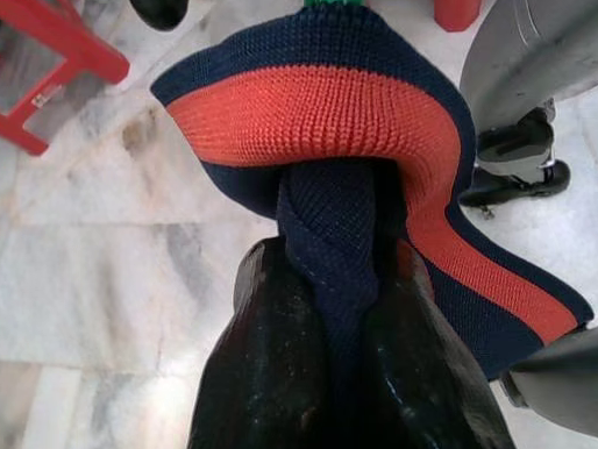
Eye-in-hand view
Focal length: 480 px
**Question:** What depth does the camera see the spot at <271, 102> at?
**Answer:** About 6.6 centimeters.

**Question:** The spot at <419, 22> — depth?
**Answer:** It's 91.6 centimeters away.

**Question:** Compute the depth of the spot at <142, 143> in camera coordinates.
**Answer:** About 102.9 centimeters.

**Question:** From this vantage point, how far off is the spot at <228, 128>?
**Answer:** Maybe 7.2 centimeters.

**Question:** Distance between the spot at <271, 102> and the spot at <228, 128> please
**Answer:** My estimate is 1.0 centimeters.

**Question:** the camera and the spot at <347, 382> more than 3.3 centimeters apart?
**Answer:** yes

